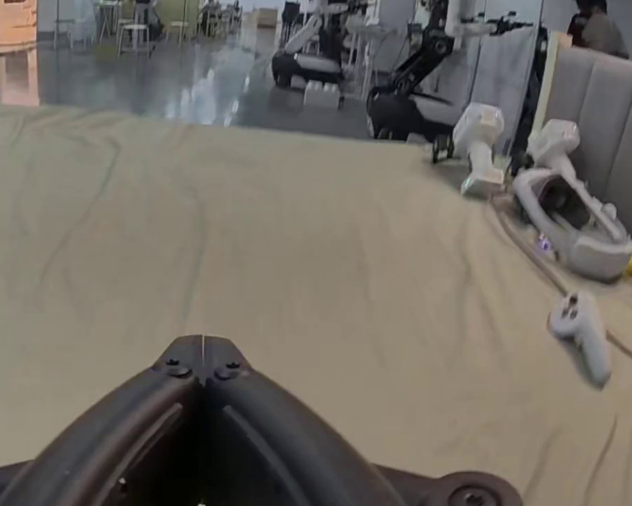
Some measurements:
depth of point (52, 131)
Measure in m. Leave out the unit. 0.70
When you look at this photo, can you tell me which of the two, point (400, 88) or point (115, 26), is positioned farther away from the camera that took it? point (115, 26)
Measure point (52, 131) to point (217, 97), straight line. Measure in m. Leave out the unit. 2.73
Work out how far point (349, 106) is from the camera's viewpoint. Measure in m. Leave out the unit. 3.48
What's the camera depth reading for point (534, 80)? Measure in m. Leave out the unit. 2.30
In three-dimensional space, how far apart are point (115, 26) and point (349, 106)? Measure in m. Leave out the unit. 4.54
